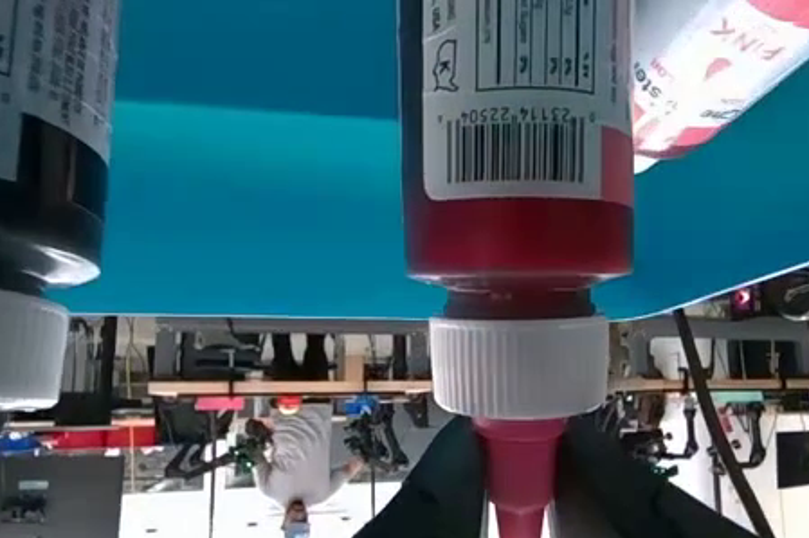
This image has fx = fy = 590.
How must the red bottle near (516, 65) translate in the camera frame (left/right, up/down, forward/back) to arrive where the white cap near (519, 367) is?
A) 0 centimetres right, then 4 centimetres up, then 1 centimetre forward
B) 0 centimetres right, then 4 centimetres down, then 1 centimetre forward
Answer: B
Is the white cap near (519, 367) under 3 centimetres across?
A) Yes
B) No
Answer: A
